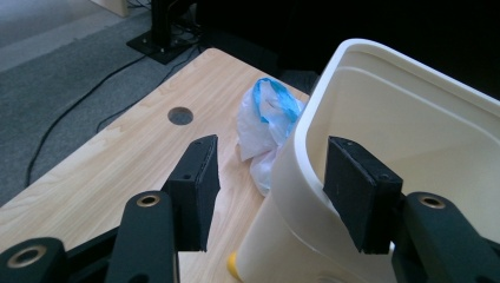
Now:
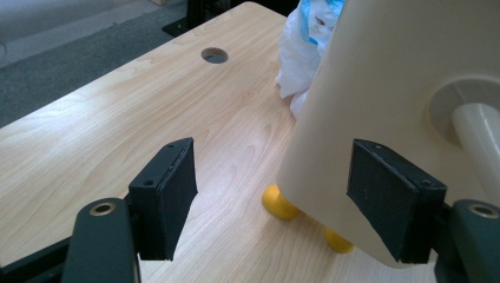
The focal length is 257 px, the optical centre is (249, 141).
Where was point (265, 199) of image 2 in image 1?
[229, 266]
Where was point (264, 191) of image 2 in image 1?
[228, 258]
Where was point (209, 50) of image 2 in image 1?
[175, 109]
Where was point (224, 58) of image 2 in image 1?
[190, 116]
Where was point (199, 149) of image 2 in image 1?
hidden
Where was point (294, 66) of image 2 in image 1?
[251, 137]
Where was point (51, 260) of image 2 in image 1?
on the gripper
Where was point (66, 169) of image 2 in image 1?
hidden
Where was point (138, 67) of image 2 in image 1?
[108, 138]
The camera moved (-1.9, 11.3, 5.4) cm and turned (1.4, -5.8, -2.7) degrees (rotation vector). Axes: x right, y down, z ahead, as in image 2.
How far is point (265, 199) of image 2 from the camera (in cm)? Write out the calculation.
Match in image 1: (229, 266)
Lens distortion: small
Corrected for the turn = (229, 266) rotated by (-1.4, 5.8, 2.7) degrees = (249, 273)
Disparity in y = 273 − 199 = 74 px
Pixels from centre = 273 − 141 = 132 px
Depth = (focal length × move down − pixels from centre × move ahead) ÷ disparity = (257 × 11.3 − 132 × 5.4) ÷ 74 = (2904.1 − 712.8) ÷ 74 = 2191.3 ÷ 74 = 29.6 cm
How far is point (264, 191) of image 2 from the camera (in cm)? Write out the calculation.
Match in image 1: (228, 258)
Lens distortion: small
Corrected for the turn = (228, 258) rotated by (-1.4, 5.8, 2.7) degrees = (248, 265)
Disparity in y = 265 − 191 = 74 px
Pixels from centre = 265 − 141 = 124 px
Depth = (focal length × move down − pixels from centre × move ahead) ÷ disparity = (257 × 11.3 − 124 × 5.4) ÷ 74 = (2904.1 − 669.6) ÷ 74 = 2234.5 ÷ 74 = 30.2 cm
